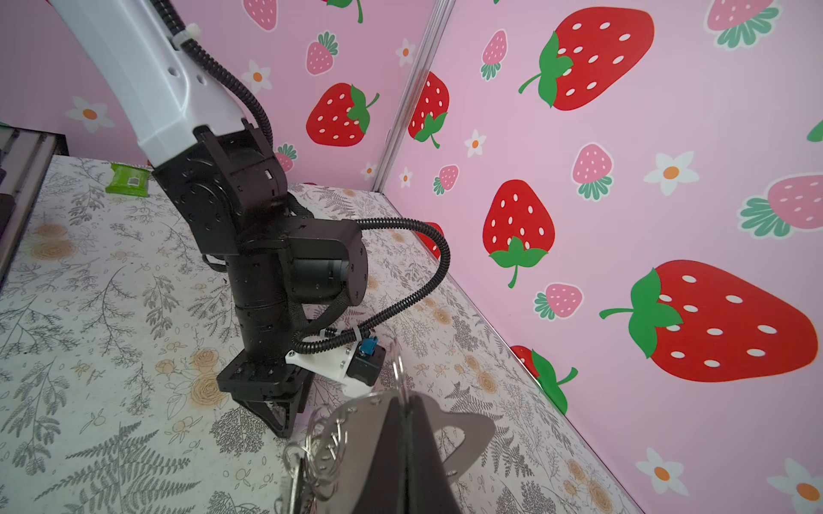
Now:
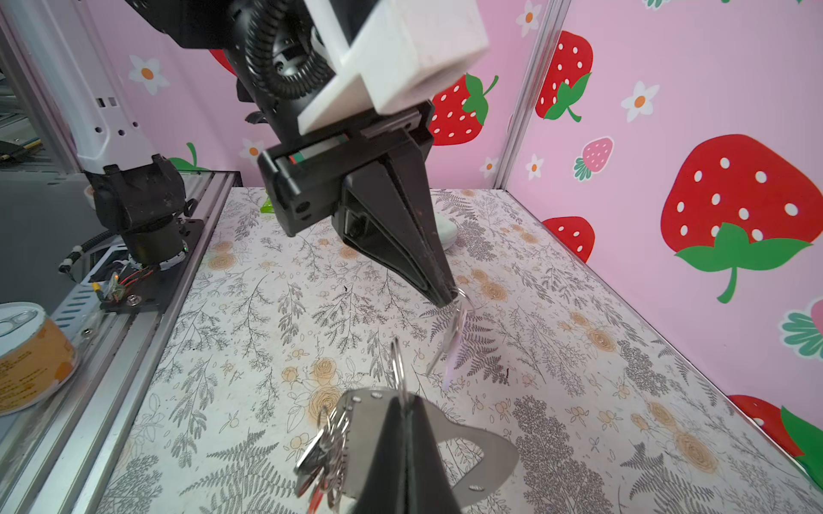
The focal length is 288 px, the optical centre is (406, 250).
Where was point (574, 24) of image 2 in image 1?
[438, 70]
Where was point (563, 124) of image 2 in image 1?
[427, 148]
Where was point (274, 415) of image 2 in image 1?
[150, 406]
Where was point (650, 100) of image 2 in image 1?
[481, 145]
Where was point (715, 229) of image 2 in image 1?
[509, 240]
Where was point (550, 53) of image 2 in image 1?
[420, 86]
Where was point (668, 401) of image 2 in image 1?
[477, 353]
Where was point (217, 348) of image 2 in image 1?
[63, 349]
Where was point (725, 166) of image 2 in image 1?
[515, 199]
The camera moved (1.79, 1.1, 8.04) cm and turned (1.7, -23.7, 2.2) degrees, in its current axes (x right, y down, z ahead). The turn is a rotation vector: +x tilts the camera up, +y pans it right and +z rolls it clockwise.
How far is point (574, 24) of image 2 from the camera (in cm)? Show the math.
Same point in image 1: (438, 70)
Lens distortion: small, but non-square pixels can throw off triangulation
Depth by eye ≈ 63.7 cm
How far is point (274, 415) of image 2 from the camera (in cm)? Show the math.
Same point in image 1: (150, 406)
Lens distortion: small, but non-square pixels can throw off triangulation
Depth by eye ≈ 30.2 cm
